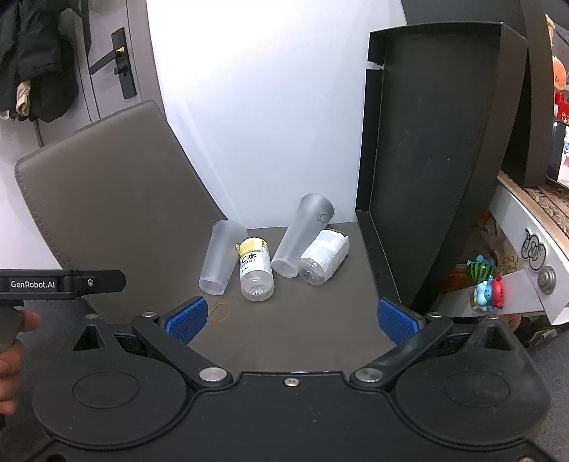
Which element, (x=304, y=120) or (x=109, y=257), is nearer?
(x=109, y=257)

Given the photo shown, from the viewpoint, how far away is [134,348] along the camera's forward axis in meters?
0.077

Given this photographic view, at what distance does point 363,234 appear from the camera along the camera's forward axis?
551 mm

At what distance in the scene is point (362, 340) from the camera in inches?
15.02

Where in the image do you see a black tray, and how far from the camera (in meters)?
[434,149], 0.264 meters

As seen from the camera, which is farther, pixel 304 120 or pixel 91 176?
pixel 304 120

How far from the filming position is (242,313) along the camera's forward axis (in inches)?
17.57

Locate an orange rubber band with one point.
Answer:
[221, 312]

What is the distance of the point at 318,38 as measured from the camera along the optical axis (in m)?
0.387

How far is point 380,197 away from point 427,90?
10.63 inches

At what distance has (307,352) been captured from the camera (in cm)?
37.5

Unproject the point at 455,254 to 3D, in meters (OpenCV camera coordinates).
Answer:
(0.159, 0.014, 0.227)

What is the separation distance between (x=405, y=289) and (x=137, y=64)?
2.391 ft

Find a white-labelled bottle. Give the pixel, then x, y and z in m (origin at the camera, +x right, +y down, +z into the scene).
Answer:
(324, 258), at (0.053, 0.030, 0.453)

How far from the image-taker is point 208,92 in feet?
1.593

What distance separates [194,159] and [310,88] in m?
0.319

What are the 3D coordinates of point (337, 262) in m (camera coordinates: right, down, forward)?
(0.081, 0.040, 0.485)

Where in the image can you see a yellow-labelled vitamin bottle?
(254,268)

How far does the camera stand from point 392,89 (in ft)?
1.184

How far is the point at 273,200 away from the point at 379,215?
0.256 metres

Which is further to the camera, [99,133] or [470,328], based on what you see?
[99,133]
